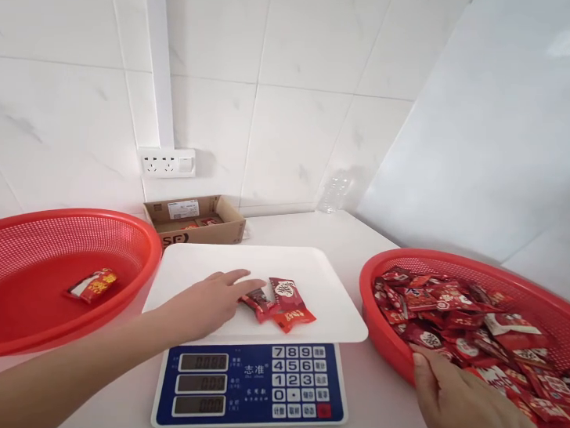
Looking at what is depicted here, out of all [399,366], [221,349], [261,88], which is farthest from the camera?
[261,88]

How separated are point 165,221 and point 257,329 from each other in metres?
0.440

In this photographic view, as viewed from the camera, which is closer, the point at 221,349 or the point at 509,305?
the point at 221,349

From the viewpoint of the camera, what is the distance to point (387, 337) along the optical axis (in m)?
0.355

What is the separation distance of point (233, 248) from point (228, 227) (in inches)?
3.54

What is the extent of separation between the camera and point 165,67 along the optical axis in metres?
0.393

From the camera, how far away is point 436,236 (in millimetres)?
710

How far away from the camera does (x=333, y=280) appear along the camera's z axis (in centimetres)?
44.0

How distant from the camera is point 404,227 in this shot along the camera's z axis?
0.787 metres

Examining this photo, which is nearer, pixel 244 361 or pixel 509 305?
pixel 244 361

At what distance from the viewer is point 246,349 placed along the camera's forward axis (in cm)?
32.1

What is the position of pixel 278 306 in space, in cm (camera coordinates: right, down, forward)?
(-1.2, 17.4, 35.7)

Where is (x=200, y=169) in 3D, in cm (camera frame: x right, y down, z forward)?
(-21.2, -14.4, 58.3)

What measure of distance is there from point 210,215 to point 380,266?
1.447 ft

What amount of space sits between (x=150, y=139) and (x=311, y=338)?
21.13 inches

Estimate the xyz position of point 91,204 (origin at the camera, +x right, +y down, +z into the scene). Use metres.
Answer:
(-0.457, -0.029, 0.515)

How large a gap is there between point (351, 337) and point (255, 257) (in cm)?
20.9

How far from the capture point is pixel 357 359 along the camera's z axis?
41.2 centimetres

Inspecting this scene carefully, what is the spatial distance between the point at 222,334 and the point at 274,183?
1.650ft

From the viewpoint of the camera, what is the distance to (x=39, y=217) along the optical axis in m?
0.400

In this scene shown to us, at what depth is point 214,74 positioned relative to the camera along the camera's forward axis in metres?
0.449

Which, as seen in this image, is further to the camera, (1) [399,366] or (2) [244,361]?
(1) [399,366]

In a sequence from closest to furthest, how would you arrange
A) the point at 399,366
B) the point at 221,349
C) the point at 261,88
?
the point at 221,349, the point at 399,366, the point at 261,88
